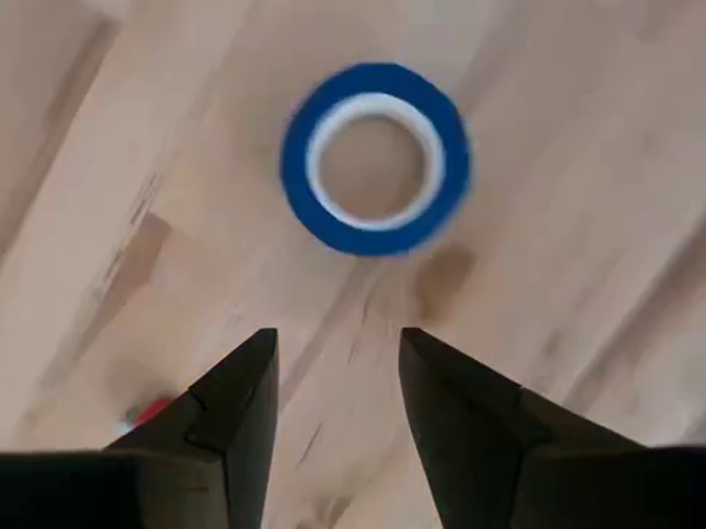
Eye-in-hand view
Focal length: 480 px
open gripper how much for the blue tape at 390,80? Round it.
6 cm
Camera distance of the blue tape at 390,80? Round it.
16 cm
